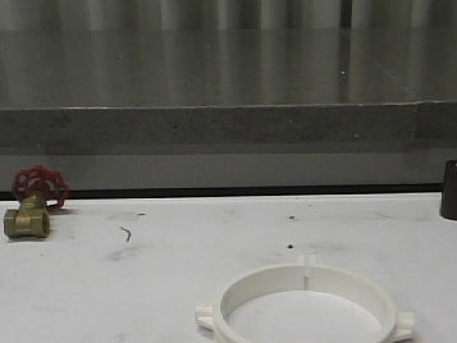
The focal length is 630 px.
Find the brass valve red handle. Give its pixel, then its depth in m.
(42, 188), 0.599 m
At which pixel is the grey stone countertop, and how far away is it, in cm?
(332, 87), 125.1 cm
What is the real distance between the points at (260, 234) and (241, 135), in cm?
11.4
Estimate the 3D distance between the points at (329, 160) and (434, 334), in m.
0.279
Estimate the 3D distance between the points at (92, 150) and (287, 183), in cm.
20.3
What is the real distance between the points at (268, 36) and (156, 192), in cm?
65.4
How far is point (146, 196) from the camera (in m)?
0.664
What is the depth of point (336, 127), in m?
0.620
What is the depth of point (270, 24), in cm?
119.8
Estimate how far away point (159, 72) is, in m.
1.307
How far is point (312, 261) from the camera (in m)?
0.524
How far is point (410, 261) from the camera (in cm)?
51.7
